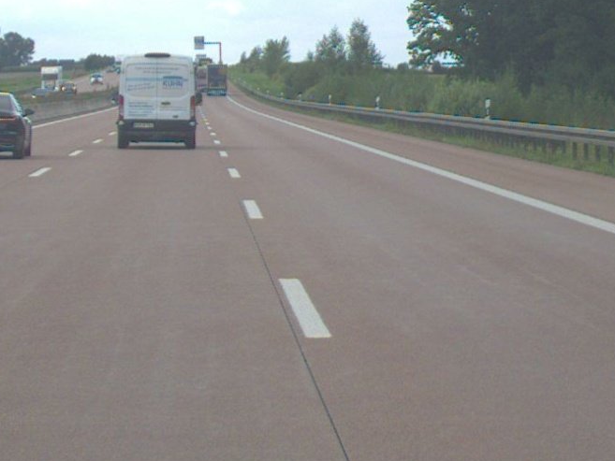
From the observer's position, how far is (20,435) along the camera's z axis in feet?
46.2

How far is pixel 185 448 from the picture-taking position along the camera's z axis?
535 inches

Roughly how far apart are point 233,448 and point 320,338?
5796 millimetres

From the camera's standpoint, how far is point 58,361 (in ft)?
58.4

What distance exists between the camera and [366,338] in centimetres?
1957

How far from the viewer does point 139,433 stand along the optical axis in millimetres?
14167

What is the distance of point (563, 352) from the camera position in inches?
736

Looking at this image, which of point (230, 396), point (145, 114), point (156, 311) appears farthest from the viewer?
point (145, 114)

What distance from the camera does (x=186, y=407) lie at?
15.3 metres

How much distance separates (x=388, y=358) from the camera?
59.6 feet

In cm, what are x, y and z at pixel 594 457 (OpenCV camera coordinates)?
(120, 94, 1340)

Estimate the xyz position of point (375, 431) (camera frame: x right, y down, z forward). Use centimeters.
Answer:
(30, 89, 1430)

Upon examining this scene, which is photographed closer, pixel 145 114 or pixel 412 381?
pixel 412 381

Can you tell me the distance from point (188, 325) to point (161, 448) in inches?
272

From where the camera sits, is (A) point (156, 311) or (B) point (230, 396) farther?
(A) point (156, 311)

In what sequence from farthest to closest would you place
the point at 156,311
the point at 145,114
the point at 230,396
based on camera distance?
the point at 145,114 → the point at 156,311 → the point at 230,396

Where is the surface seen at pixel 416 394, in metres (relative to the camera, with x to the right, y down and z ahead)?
(0.54, 0.82, 16.10)

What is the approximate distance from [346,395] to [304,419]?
126cm

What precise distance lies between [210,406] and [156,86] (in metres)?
64.7

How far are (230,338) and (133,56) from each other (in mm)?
60714

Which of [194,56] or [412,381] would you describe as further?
[194,56]

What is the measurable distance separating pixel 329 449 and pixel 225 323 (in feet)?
23.6

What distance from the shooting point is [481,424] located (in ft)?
48.1
